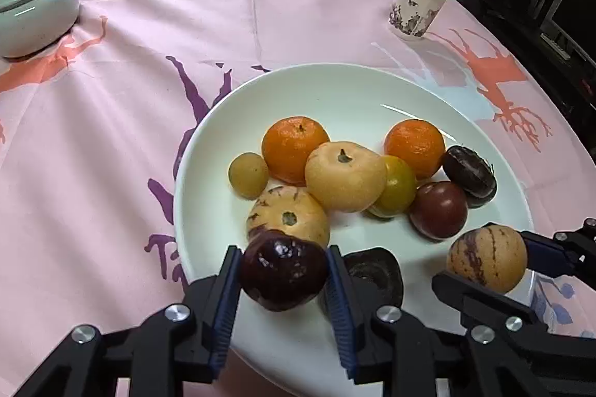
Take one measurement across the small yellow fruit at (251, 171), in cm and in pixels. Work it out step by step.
Actual span ~ 2.5 cm
Edge pixels: (234, 189), (264, 160)
Span in the image = sqrt((264 - 234)**2 + (189 - 160)**2) = 42 px
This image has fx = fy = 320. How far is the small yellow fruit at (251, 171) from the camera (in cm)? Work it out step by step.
Distance from the camera = focal length * actual span / span in the image = 320 * 2.5 / 42 = 19.0 cm
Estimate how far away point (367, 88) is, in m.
0.26
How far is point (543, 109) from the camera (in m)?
0.32
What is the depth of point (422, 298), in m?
0.18
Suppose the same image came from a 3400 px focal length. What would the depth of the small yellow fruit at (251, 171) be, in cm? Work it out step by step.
Distance from the camera = focal length * actual span / span in the image = 3400 * 2.5 / 42 = 202.4 cm
